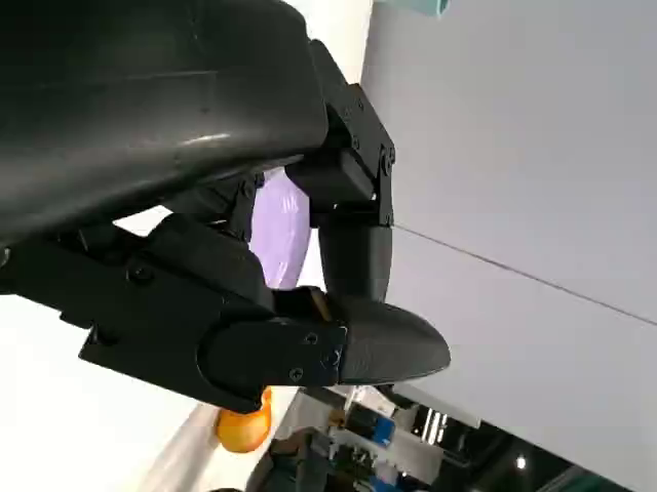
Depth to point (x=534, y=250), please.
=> Point (x=534, y=250) sits about 0.558 metres away.
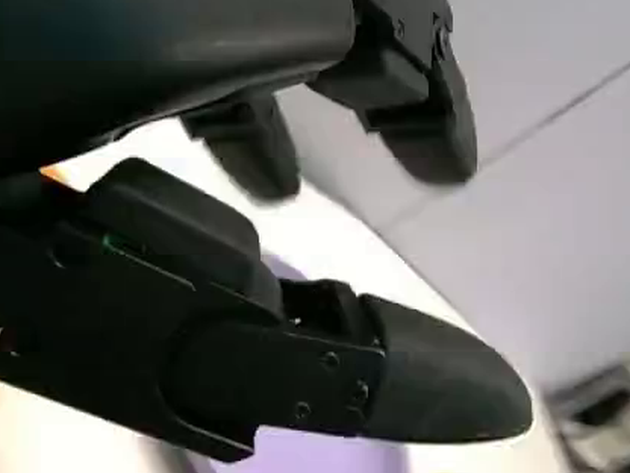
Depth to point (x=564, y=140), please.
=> Point (x=564, y=140) sits about 0.564 metres away.
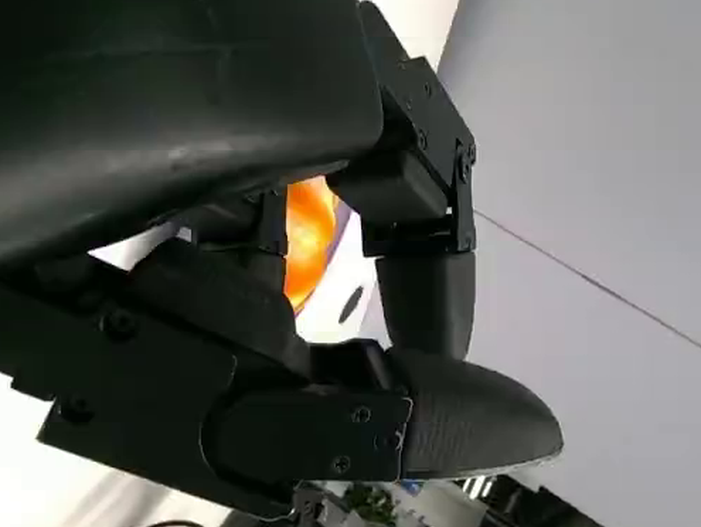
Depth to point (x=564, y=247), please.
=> Point (x=564, y=247) sits about 0.567 metres away.
